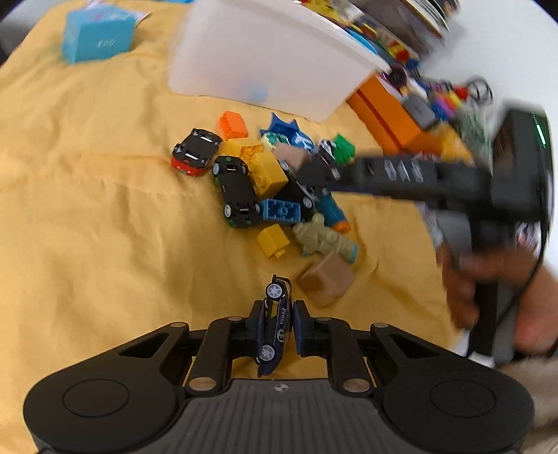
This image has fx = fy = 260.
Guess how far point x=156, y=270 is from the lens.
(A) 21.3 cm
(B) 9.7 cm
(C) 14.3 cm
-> C
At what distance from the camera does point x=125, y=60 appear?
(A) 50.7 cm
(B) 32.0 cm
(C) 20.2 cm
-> C
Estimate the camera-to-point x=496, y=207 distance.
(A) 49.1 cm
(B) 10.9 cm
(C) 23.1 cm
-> B
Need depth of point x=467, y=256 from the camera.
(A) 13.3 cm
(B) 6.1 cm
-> A
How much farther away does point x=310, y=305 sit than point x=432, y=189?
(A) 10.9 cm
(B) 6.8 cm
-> B
